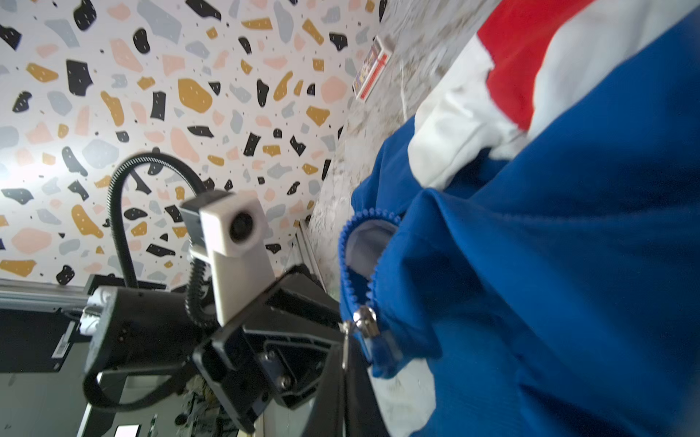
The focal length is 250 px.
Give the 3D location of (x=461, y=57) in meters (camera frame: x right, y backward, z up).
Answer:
(0.115, -0.240, 0.146)

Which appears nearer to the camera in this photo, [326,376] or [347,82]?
[326,376]

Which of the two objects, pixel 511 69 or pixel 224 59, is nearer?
pixel 511 69

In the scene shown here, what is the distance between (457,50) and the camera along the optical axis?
0.266 m

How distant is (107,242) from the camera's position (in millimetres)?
550

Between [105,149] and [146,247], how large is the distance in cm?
21.2

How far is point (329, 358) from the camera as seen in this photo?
8.3 cm

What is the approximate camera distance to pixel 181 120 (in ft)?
1.675

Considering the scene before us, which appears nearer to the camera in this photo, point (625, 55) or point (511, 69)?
point (625, 55)

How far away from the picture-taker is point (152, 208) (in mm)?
554

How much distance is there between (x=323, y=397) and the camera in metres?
0.067

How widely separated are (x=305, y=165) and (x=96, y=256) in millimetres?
509

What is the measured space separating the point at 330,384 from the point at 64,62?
2.233 feet

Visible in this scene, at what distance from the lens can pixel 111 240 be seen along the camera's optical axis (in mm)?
552

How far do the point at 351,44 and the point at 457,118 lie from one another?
490mm

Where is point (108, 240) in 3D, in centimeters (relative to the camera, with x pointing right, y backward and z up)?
(-52.9, -54.9, -4.9)

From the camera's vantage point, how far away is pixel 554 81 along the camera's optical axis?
114 mm
